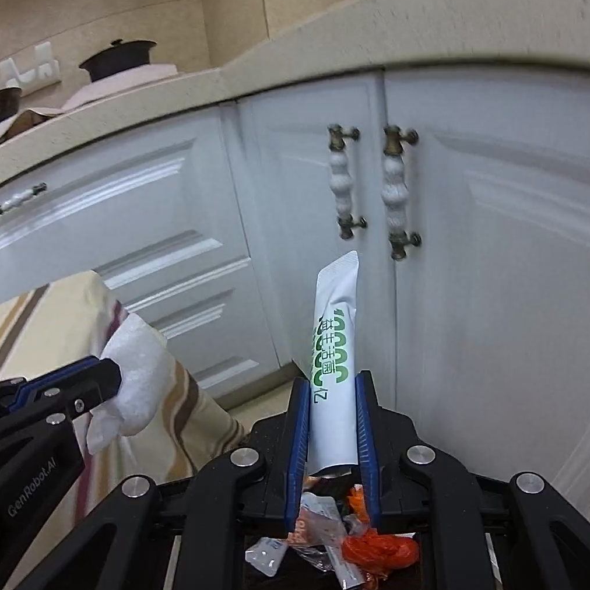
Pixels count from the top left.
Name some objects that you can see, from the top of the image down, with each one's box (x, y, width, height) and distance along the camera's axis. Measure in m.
- black cooking pot: [79, 39, 77, 43]; 0.575 m
- white kitchen cabinet: [237, 75, 159, 331]; 0.503 m
- clear plastic wrapper: [344, 514, 26, 23]; 0.370 m
- red plastic bag: [342, 529, 77, 49]; 0.321 m
- clear plastic wrapper: [292, 546, 42, 27]; 0.342 m

